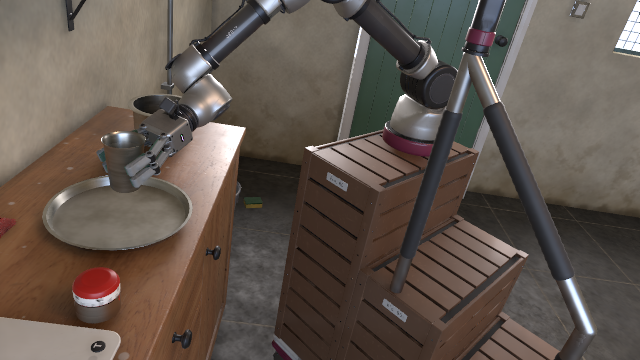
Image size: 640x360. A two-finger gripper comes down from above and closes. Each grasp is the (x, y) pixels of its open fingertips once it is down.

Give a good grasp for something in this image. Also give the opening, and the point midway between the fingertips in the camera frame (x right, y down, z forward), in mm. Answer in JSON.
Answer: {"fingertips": [[64, 301], [127, 289]], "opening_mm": 83, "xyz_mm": [-328, 170, 650]}

